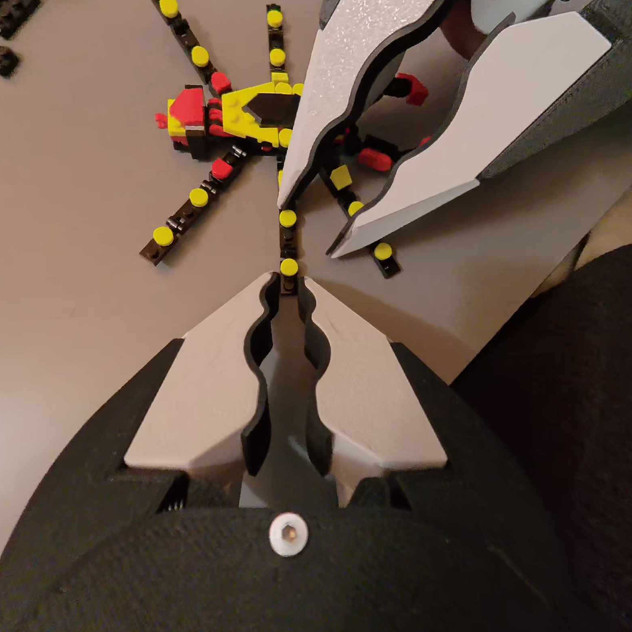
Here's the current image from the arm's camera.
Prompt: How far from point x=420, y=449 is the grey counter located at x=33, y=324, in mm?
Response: 153 millimetres

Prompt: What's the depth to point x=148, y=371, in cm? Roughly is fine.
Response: 8 centimetres

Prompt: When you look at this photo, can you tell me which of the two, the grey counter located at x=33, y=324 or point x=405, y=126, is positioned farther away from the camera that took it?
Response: point x=405, y=126

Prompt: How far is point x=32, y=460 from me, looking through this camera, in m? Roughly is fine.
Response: 0.12 metres

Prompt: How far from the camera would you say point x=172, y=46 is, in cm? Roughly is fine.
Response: 16 centimetres

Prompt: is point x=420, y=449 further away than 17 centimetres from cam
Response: no

